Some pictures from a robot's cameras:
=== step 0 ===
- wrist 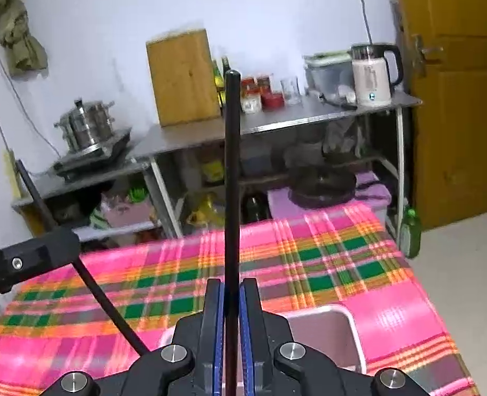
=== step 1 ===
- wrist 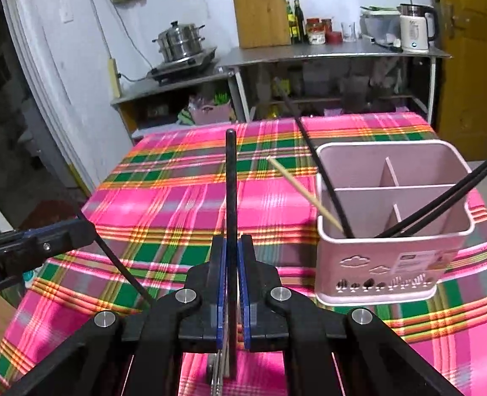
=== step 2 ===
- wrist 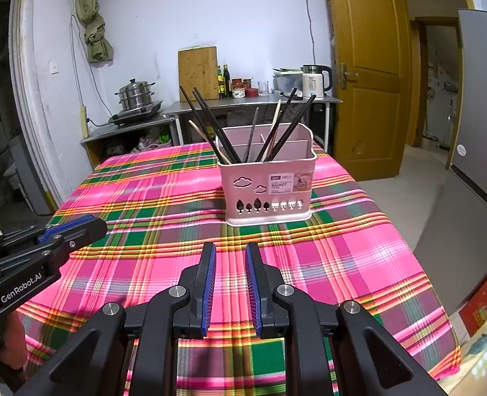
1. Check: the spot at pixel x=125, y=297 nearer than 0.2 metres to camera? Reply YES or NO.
NO.
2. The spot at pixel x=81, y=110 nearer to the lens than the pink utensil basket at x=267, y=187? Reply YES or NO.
NO.
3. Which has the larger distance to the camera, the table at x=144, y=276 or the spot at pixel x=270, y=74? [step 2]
The spot at pixel x=270, y=74.
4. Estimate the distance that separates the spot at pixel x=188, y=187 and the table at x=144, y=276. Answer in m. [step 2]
0.24 metres.
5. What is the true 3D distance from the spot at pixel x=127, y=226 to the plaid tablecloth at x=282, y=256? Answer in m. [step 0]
0.98 metres.
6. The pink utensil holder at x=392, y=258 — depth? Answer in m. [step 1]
0.20 metres.
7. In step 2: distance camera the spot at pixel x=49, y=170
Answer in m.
0.98 metres.
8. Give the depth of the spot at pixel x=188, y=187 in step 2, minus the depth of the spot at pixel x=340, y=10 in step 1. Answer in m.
-0.70 metres.
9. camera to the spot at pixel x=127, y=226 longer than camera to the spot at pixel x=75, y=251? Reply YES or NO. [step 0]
YES.
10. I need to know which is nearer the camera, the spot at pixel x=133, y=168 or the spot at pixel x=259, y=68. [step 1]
The spot at pixel x=133, y=168.
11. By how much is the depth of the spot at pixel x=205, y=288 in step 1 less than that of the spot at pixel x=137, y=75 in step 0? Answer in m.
1.42 metres.
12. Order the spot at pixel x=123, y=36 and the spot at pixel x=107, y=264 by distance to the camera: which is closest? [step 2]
The spot at pixel x=107, y=264.
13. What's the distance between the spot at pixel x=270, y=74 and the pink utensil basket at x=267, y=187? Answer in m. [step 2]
1.59 metres.
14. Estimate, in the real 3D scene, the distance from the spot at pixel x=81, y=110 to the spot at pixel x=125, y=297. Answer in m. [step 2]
1.54 metres.
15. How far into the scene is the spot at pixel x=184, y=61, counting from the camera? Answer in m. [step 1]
1.19 metres.
